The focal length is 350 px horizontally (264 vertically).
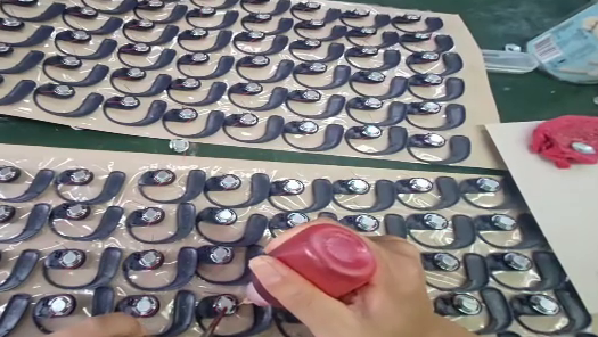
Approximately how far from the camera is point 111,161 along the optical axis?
10.39 inches

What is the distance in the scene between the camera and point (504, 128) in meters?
0.388

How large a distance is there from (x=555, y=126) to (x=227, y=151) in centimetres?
29.6

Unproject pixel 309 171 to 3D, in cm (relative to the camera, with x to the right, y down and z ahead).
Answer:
(0.5, 0.2, 32.4)

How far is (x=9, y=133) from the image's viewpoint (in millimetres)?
242

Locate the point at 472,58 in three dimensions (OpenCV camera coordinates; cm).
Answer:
(16.9, -15.2, 41.6)

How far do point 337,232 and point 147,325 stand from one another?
16.4 cm

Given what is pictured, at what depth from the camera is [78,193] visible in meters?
0.249

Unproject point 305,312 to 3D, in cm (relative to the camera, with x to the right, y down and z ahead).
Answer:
(0.0, 9.0, 18.9)

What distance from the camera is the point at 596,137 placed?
404mm

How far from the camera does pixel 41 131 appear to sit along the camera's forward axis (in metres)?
0.254

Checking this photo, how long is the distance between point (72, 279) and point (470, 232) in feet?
1.034

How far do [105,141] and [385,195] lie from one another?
24.5cm

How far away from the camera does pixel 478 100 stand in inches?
15.79

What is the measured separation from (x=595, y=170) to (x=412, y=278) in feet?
0.942

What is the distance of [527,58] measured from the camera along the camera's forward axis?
0.453 m

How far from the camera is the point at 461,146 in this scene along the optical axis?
373 millimetres
